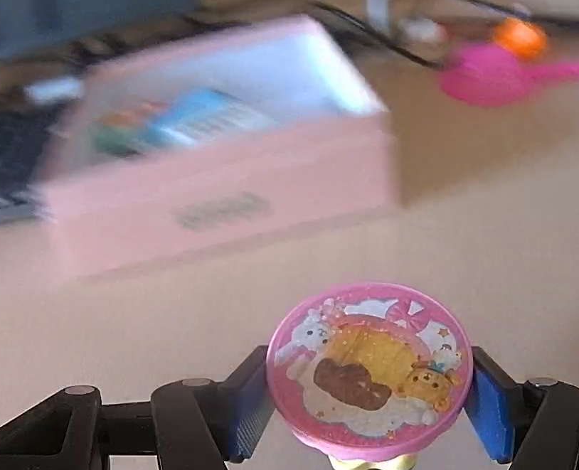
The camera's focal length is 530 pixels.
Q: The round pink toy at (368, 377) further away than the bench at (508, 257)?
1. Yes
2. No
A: 2
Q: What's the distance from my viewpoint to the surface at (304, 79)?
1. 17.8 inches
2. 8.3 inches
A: 1
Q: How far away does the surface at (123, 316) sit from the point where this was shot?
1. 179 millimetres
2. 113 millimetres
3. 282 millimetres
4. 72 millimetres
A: 3
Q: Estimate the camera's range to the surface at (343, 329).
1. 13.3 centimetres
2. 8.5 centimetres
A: 1
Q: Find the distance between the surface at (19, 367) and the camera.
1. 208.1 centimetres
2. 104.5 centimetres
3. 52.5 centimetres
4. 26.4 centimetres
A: 4
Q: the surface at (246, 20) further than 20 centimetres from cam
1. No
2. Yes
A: 2
